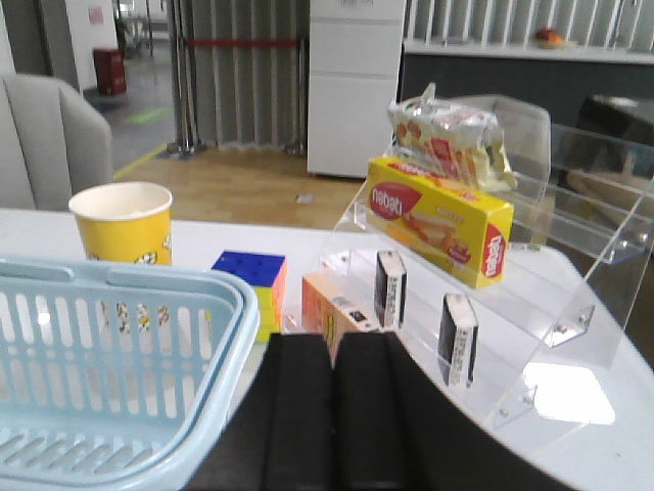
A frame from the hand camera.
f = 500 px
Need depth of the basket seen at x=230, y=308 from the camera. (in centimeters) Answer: 43 centimeters
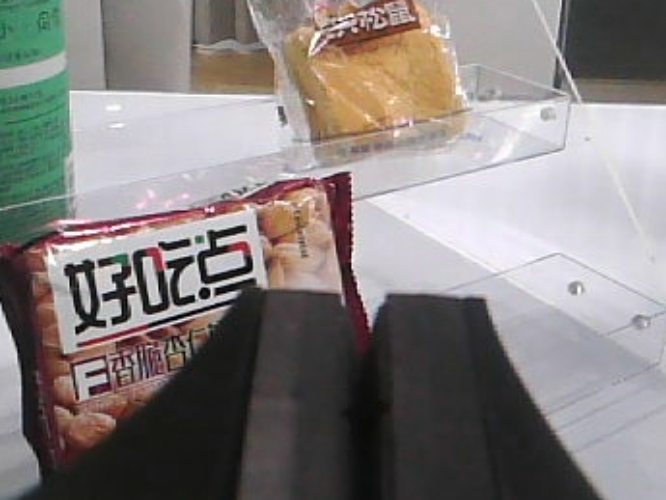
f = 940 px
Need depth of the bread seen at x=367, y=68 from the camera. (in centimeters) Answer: 45 centimeters
